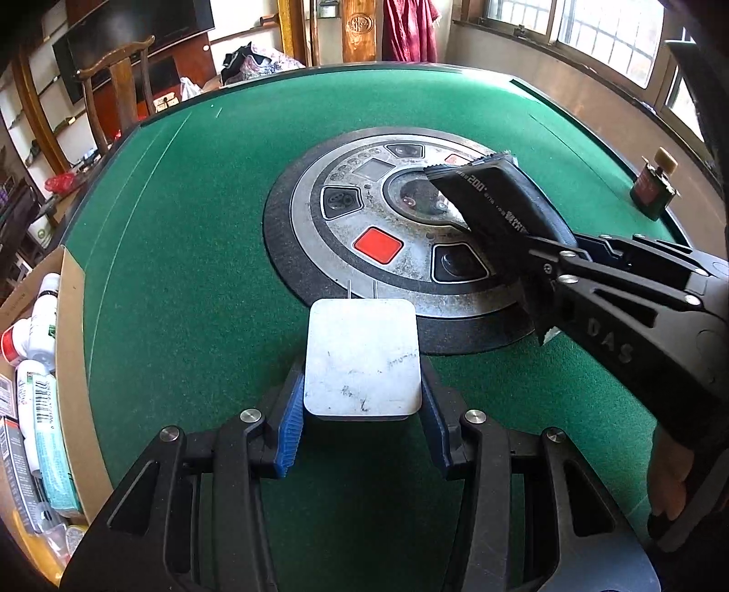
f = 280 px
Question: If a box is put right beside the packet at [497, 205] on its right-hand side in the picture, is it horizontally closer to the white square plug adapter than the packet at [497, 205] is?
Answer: No

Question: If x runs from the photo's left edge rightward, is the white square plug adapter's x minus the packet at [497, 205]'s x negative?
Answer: Yes

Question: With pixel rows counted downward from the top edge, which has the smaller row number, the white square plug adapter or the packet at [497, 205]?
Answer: The packet

